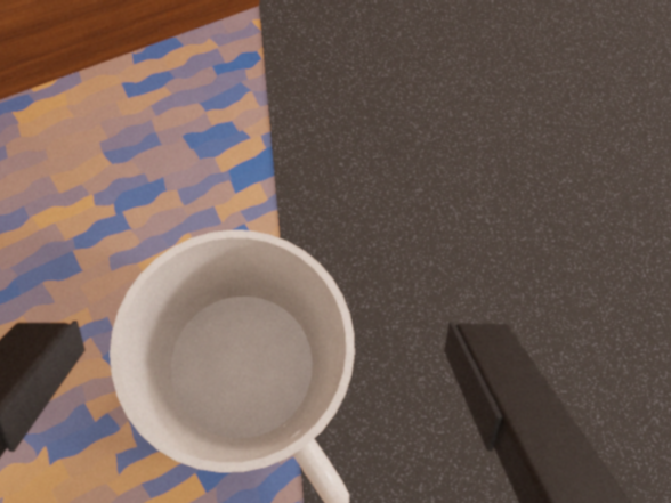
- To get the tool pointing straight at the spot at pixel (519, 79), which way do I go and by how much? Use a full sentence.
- The sideways and vertical offset from the gripper's axis to the spot at pixel (519, 79) is 0.175 m right and 0.035 m up.
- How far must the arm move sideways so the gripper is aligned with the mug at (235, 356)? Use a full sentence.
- For the fingers to line up with the mug at (235, 356), the hand should shift 0.033 m left.
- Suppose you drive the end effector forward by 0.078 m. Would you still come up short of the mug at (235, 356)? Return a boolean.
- true
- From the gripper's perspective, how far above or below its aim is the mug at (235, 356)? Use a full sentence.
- For the arm to point straight at the mug at (235, 356), its up/down shift in the gripper's own frame is 0.103 m down.
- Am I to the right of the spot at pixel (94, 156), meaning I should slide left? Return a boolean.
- true
